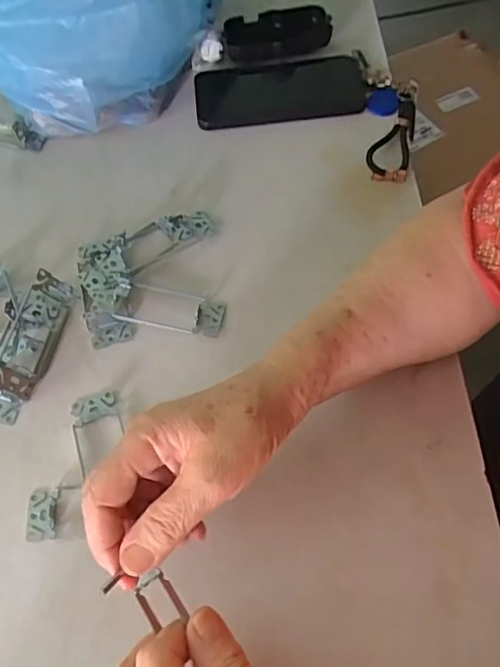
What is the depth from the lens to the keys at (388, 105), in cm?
52.6
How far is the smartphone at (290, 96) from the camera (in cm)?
55.2
